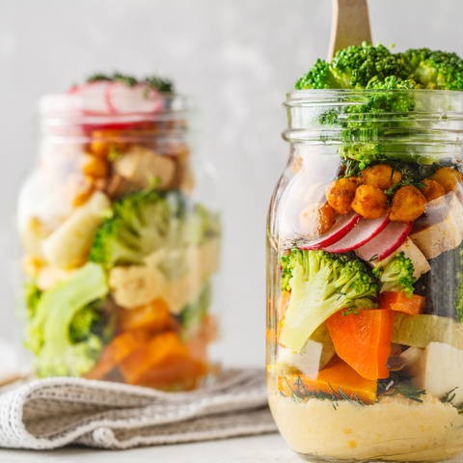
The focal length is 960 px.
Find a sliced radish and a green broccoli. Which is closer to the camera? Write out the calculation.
Sliced radish: at (359, 234), depth ≈ 31.5 cm
Green broccoli: at (149, 227), depth ≈ 41.6 cm
Compare the depths: 31.5 < 41.6
Closer to the camera: sliced radish
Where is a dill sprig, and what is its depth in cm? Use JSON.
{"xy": [134, 81], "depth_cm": 42.7}
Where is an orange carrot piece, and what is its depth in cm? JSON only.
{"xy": [332, 382], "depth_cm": 32.2}
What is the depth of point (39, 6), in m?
0.55
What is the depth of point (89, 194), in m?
0.42
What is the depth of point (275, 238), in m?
0.34
